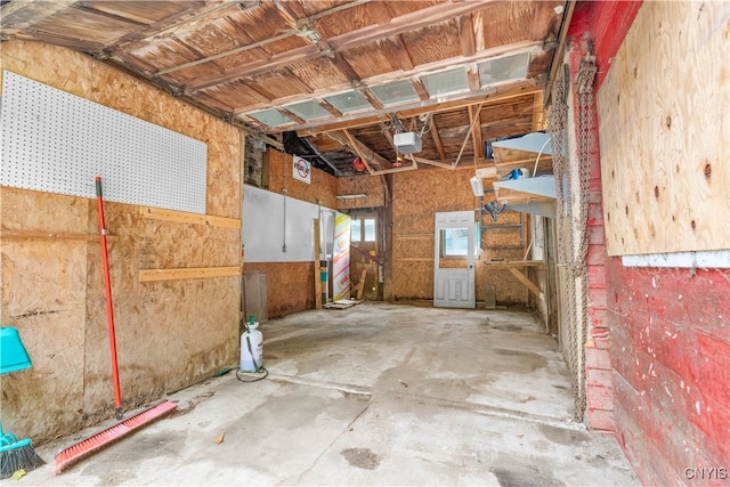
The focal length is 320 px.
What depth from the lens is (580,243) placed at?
1920 millimetres

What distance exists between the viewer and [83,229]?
1.96 m

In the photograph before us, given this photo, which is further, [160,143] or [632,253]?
[160,143]

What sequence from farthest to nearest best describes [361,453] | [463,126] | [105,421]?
[463,126] → [105,421] → [361,453]

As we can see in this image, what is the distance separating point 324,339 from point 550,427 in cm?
275

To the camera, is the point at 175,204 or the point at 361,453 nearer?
the point at 361,453

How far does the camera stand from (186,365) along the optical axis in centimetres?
256

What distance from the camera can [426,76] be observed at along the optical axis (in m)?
2.40

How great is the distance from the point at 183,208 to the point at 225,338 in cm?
123

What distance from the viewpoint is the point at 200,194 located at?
2691mm

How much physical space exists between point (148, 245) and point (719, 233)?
290 centimetres

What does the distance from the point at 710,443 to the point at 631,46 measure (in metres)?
1.45

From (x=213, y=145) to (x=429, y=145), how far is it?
15.4 feet

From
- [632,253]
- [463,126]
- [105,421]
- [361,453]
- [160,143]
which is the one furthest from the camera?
[463,126]

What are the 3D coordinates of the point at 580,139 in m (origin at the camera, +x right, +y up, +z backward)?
(1.28, 0.62, -1.90)

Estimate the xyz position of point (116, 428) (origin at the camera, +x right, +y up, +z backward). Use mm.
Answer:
(-1449, -1080, -1862)

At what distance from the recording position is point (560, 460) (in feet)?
5.28

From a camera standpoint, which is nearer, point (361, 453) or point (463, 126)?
point (361, 453)

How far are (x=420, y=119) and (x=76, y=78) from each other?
3.98 metres

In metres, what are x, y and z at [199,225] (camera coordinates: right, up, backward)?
(-1.39, 0.15, -2.68)

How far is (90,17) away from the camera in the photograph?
163 centimetres

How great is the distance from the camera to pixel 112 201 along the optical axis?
2.10 metres

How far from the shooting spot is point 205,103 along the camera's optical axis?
273 centimetres
